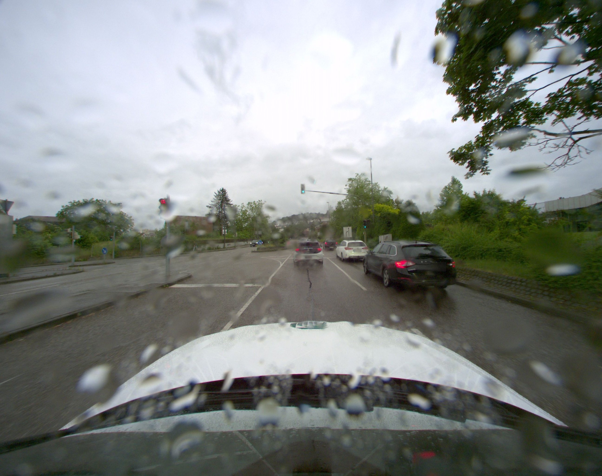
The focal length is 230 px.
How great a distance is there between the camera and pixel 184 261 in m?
18.3

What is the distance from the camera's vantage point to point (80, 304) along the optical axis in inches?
201

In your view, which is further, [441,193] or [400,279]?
[441,193]

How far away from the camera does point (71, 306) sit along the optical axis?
16.5 ft

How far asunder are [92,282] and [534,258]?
50.4ft

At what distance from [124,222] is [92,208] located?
25.5 ft

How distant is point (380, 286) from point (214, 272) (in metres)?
8.00

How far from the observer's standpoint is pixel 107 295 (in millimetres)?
6067

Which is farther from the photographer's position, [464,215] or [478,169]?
[464,215]

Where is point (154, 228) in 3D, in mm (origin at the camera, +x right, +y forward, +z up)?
(-22771, 34054, 1154)

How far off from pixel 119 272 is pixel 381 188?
4774 cm

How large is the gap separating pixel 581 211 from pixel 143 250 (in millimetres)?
38875

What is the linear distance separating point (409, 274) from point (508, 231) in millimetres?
9151

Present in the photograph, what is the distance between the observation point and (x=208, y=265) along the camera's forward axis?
14438mm

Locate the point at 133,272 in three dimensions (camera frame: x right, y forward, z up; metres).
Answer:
(-9.45, 12.41, -1.92)

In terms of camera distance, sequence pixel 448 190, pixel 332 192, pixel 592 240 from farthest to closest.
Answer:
pixel 448 190 > pixel 332 192 > pixel 592 240

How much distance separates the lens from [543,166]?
7341 millimetres

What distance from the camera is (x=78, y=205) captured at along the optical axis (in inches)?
2227

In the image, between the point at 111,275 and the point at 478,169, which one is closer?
the point at 478,169

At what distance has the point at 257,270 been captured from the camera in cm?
1176

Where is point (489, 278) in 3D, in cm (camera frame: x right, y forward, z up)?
(567, 691, -127)

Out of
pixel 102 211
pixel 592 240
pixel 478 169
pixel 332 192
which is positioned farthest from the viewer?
pixel 102 211

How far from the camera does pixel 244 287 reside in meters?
7.43
